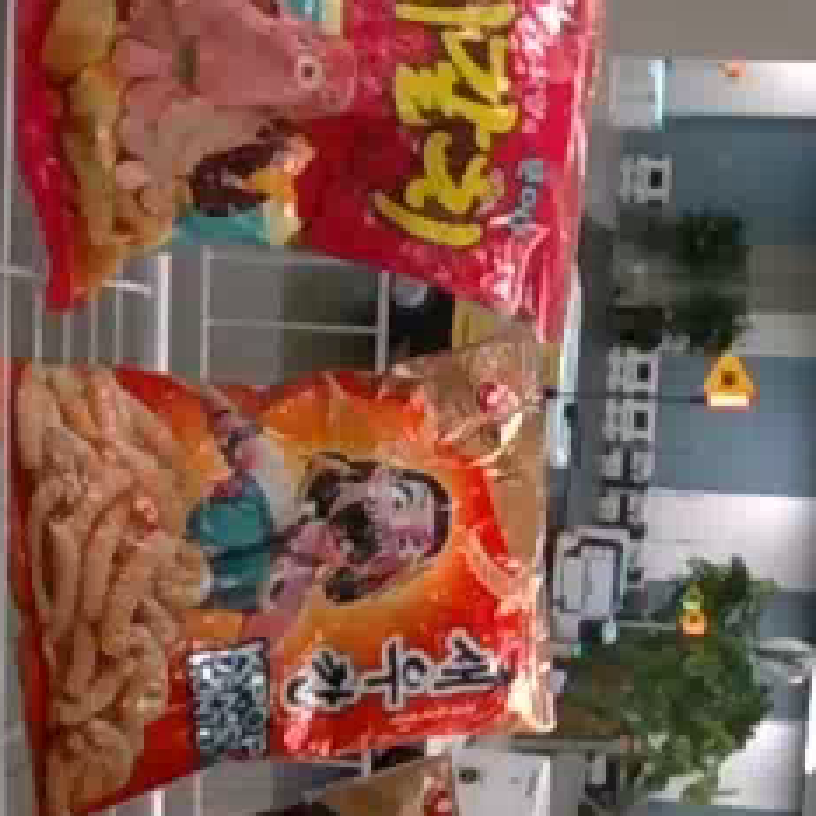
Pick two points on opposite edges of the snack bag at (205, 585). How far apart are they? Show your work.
Physical size ≈ 20.0 cm
Edges: (17, 597), (541, 565)
Apparent size = √((541 - 17)² + (597 - 565)²) = 525 px
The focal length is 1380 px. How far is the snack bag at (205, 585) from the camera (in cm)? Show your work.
Depth = focal length × physical size / apparent size = 1380 × 20.0 / 525 = 52.6 cm
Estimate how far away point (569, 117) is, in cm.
51.4
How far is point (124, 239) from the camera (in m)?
0.458
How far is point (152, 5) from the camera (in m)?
0.438
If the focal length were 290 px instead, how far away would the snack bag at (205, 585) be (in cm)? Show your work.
Depth = focal length × physical size / apparent size = 290 × 20.0 / 525 = 11.0 cm
